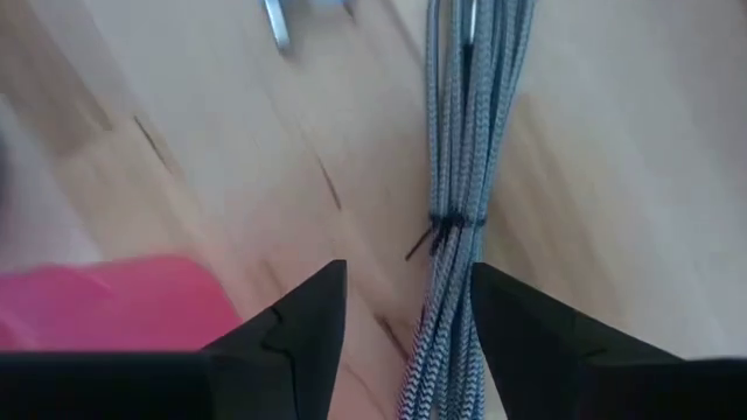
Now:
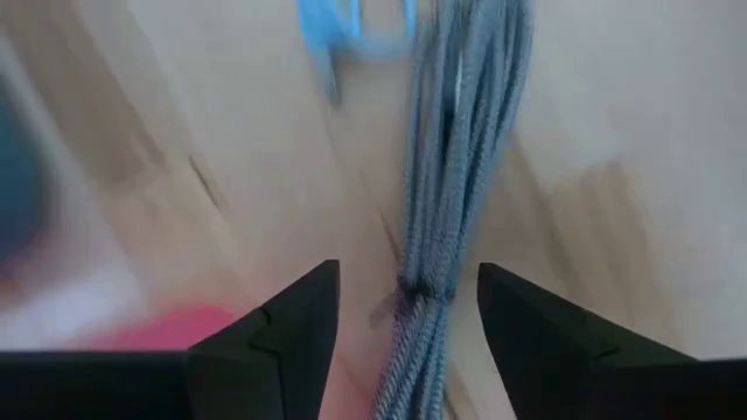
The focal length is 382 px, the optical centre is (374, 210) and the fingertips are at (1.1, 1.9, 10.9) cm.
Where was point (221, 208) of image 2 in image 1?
[170, 167]
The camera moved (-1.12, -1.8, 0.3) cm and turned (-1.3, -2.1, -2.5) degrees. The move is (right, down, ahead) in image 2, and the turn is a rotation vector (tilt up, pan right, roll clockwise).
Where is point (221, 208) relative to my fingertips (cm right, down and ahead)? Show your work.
Same point in image 1: (170, 167)
Lens distortion: small
With the camera's turn undone = (170, 167) rotated by (1.3, 2.1, 2.5) degrees = (189, 151)
Shift in y = 151 - 208 = -57 px
Pixels from centre = 151 - 210 = -59 px
Depth = (focal length * move down - pixels from centre * move ahead) / shift = (382 * (-1.8) - (-59) * 0.3) / (-57) = (-687.6 - (-17.7)) / (-57) = -669.9 / (-57) = 11.8 cm
Right of the camera = (x - centre x) * depth / focal length = (221 - 374) * 11.8 / 382 = -4.7 cm
Down from the camera = (y - centre y) * depth / focal length = (208 - 210) * 11.8 / 382 = -0.1 cm
From the fingertips = (right, down, depth) - fingertips = (-4.7, -0.1, 11.8) - (1.1, 1.9, 10.9) = (-5.8, -2.0, 0.9) cm
Is that point where the fingertips would close? no
